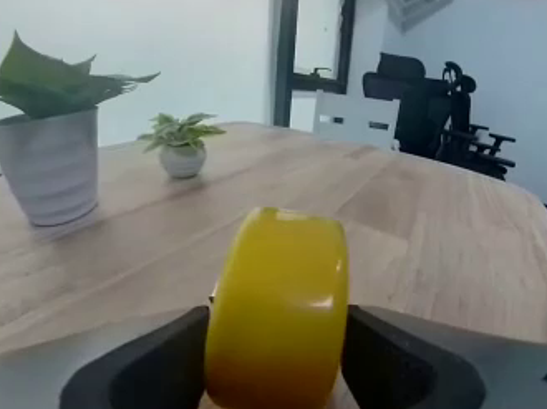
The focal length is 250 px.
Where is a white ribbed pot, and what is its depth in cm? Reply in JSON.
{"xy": [184, 163], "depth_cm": 28.9}
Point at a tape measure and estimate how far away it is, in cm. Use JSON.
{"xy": [279, 313], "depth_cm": 6.3}
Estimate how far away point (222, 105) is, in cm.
112.0
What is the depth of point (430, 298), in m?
0.14
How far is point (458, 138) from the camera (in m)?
1.32
